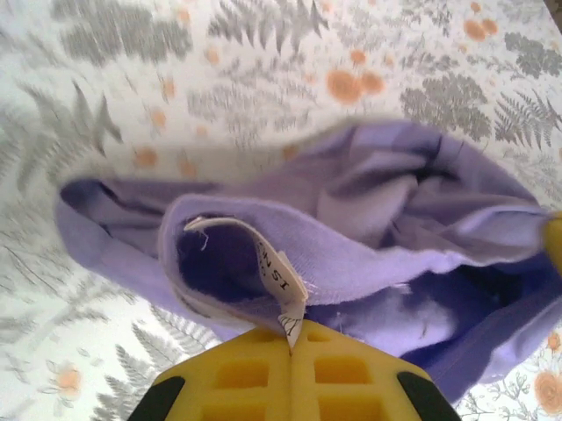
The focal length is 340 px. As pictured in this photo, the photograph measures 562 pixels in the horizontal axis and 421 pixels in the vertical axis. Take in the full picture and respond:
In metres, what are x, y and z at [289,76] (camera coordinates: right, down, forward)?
(0.006, -0.151, 0.383)

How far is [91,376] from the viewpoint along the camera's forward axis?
0.244 m

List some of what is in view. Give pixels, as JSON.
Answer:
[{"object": "label", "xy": [283, 279]}]

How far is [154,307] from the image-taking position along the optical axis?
0.885 ft

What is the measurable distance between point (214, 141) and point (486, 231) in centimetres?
24.2

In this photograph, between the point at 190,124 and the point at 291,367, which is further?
the point at 190,124

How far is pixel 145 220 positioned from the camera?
0.852 feet

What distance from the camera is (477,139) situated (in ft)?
1.460

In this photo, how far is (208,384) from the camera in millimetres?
63

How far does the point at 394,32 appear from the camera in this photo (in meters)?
0.461

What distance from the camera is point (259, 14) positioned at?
39.8 centimetres

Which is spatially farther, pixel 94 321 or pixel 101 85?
pixel 101 85

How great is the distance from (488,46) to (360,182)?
39.5cm

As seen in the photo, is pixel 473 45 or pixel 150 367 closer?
pixel 150 367

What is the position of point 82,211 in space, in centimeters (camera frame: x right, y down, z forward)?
(-15.7, 0.1, 26.5)

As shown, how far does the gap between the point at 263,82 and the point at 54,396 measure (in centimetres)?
33.0

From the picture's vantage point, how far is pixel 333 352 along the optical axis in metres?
0.072

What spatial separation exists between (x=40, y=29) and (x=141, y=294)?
265 mm
